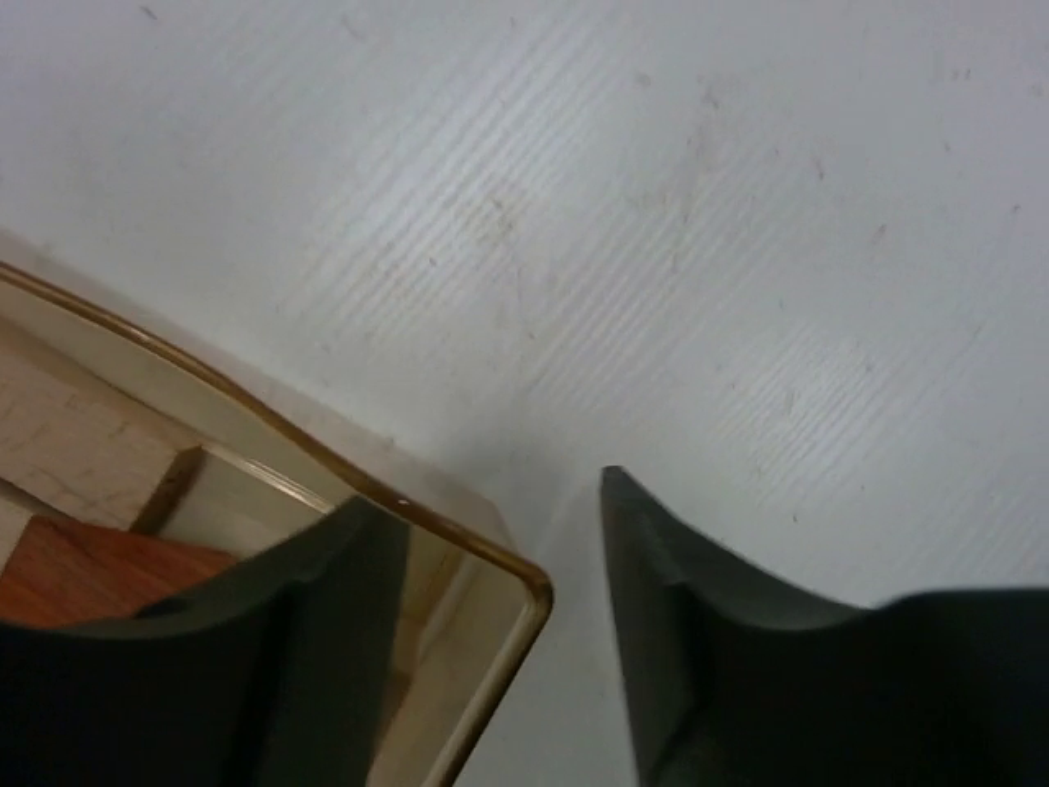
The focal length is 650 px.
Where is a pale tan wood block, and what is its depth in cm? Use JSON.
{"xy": [82, 446], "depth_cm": 13.4}
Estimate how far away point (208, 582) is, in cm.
8.5
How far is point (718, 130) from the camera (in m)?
0.167
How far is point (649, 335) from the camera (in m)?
0.168
